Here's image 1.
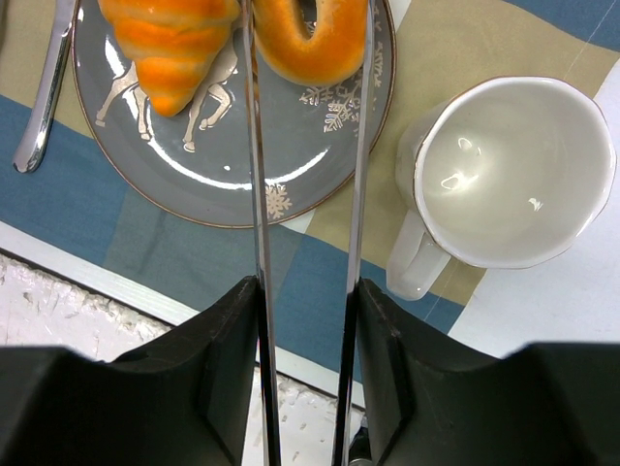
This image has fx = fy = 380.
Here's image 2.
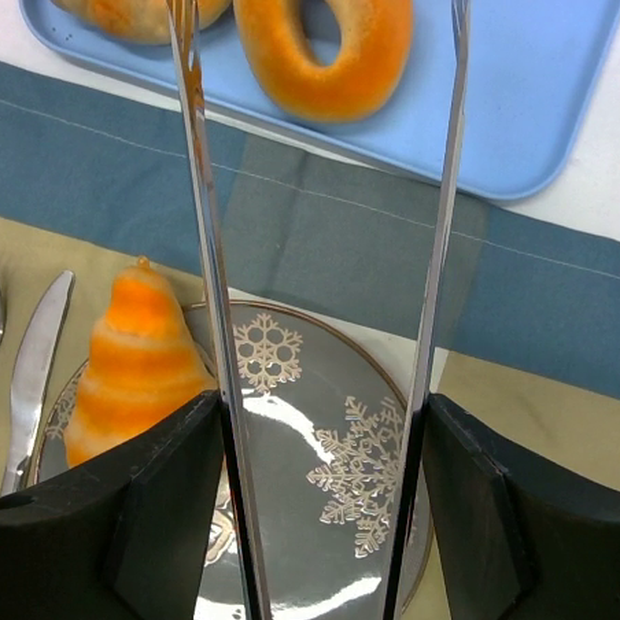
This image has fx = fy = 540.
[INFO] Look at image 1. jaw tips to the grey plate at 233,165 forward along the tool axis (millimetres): 133
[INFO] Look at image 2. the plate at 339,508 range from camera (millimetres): 293
